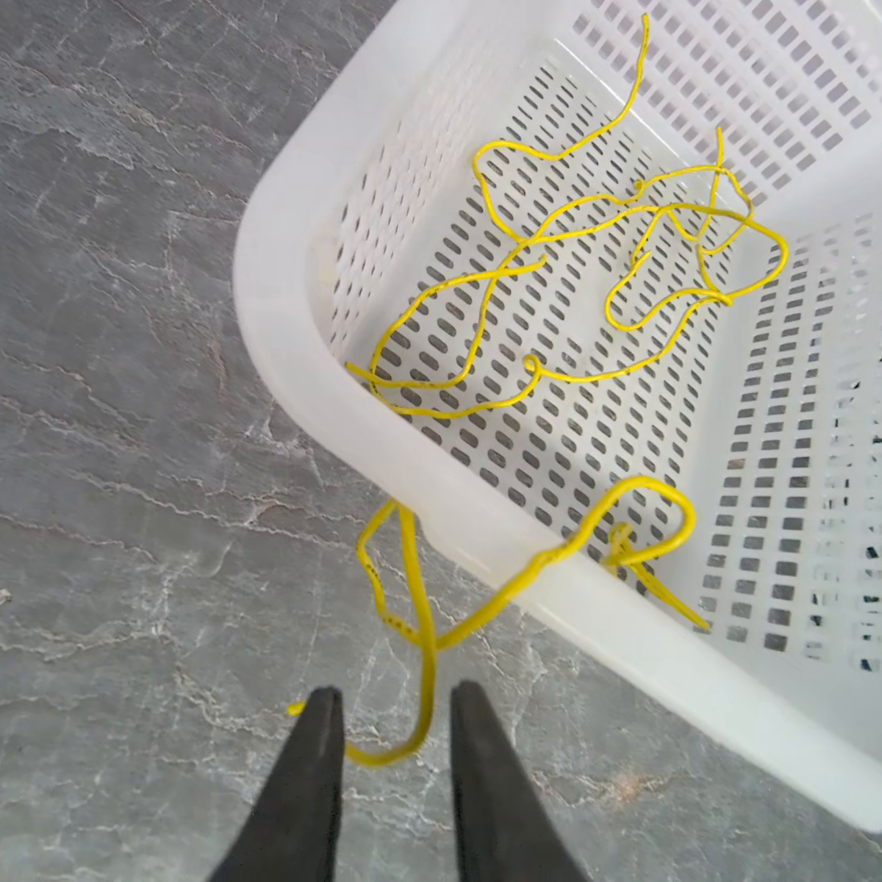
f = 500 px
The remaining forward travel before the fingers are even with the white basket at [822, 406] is 0.158 m.
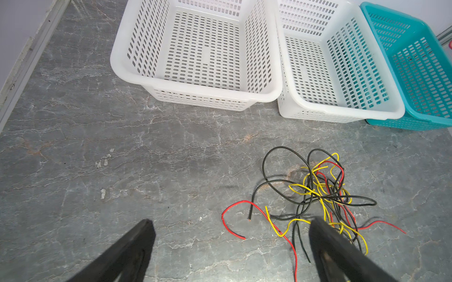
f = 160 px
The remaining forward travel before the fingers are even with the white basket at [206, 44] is 0.396 m.
